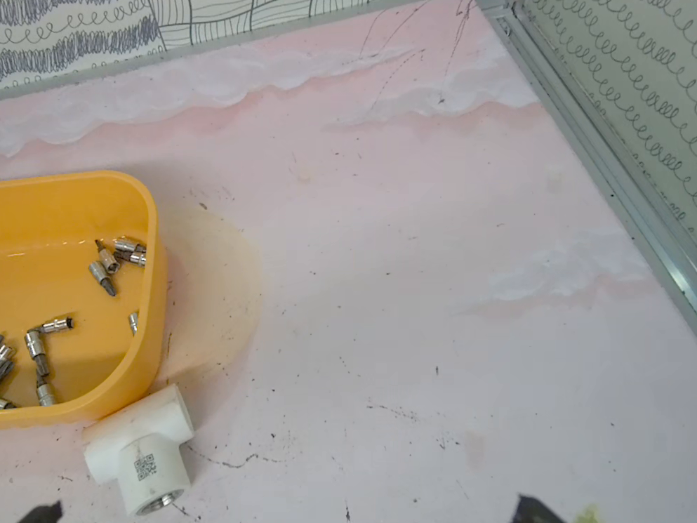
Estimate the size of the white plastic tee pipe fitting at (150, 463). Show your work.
True span: about 5.7 cm
Edge pixels: (123, 409), (170, 503)
Span in pixels = sqrt((170 - 123)^2 + (503 - 409)^2) = 105 px
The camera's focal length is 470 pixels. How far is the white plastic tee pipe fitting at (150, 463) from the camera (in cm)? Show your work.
Depth = focal length * true span / span in pixels = 470 * 5.7 / 105 = 25.5 cm
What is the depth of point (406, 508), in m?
0.276
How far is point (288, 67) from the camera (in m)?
0.472
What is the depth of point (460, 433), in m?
0.293
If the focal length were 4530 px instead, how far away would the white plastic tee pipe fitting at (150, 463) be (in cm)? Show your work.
Depth = focal length * true span / span in pixels = 4530 * 5.7 / 105 = 245.9 cm
